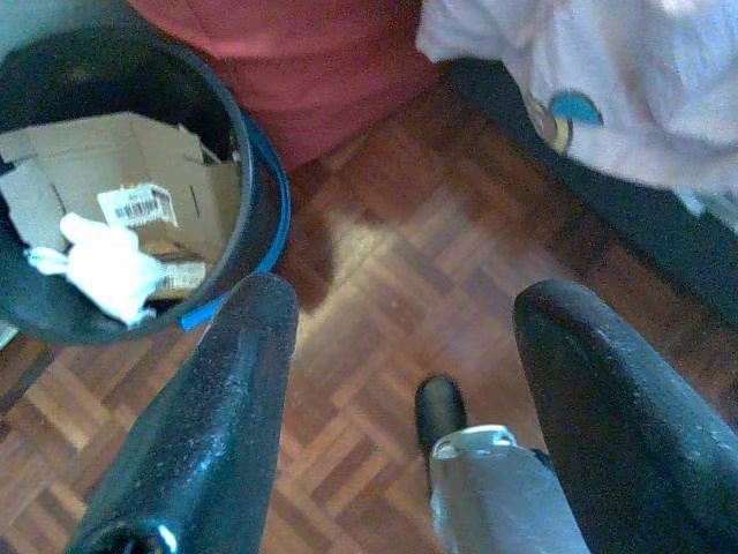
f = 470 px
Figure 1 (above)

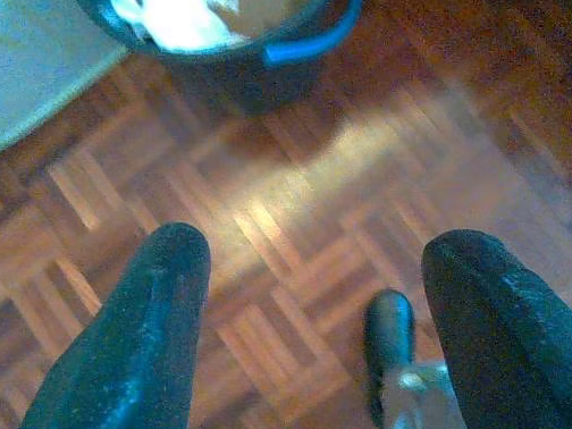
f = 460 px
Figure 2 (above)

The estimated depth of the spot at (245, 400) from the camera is 67.1 cm.
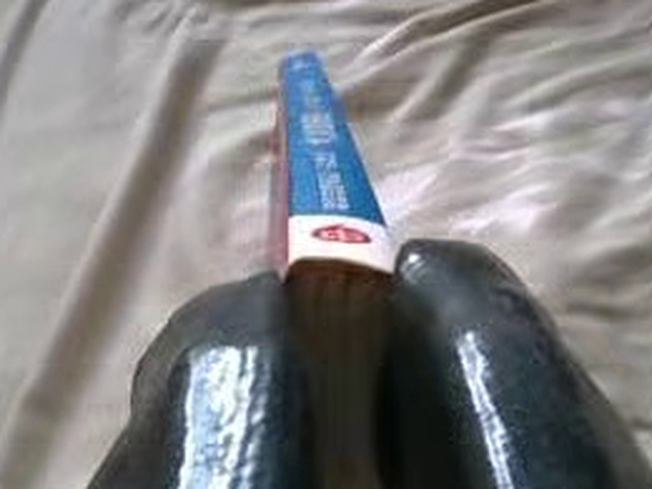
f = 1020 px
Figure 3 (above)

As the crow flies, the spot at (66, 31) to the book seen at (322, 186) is 70.1 cm.
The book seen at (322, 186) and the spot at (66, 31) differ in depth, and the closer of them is the book seen at (322, 186).
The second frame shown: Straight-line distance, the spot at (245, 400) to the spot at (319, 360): 12.4 cm.
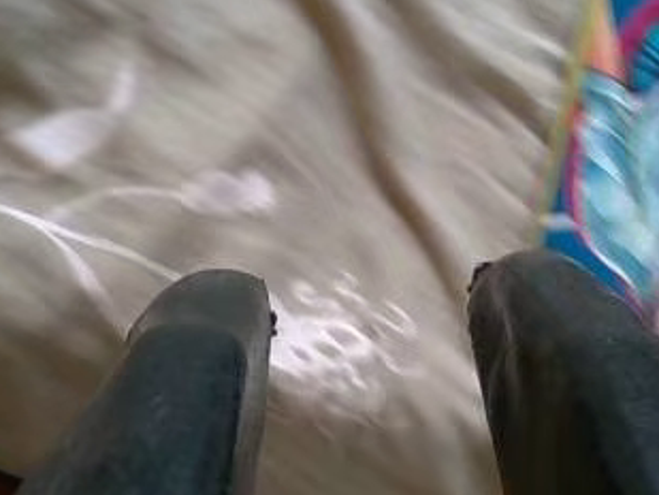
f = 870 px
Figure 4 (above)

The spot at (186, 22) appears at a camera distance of 29.9 cm.
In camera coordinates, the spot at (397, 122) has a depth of 30.0 cm.
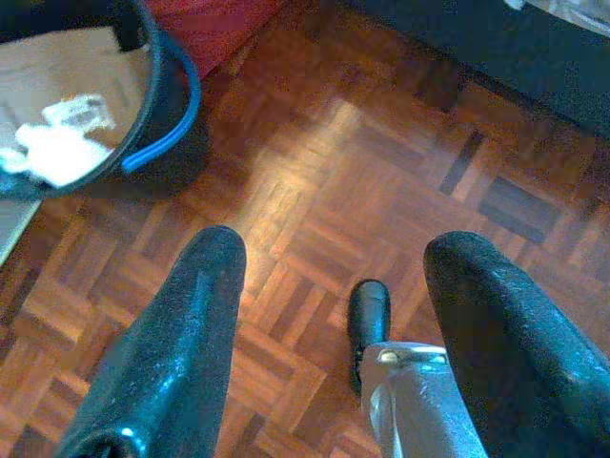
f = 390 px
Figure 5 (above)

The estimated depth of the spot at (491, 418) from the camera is 7.1 cm.
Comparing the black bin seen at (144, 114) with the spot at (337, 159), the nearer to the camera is the black bin seen at (144, 114).
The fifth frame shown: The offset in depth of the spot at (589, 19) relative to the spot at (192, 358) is 39.0 cm.
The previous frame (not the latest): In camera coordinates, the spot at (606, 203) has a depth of 28.2 cm.
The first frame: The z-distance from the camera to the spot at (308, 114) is 56.9 cm.
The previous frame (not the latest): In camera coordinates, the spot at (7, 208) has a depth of 28.3 cm.
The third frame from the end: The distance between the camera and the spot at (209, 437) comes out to 6.3 cm.
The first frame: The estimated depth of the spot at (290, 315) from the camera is 9.4 cm.
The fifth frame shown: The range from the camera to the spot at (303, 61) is 70.5 cm.
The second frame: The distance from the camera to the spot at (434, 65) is 70.3 cm.
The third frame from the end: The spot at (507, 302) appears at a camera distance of 8.1 cm.
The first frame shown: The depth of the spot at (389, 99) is 64.2 cm.
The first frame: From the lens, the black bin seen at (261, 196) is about 47.7 cm away.
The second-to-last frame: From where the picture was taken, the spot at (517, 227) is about 29.3 cm away.
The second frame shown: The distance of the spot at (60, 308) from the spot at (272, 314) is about 33.8 cm.
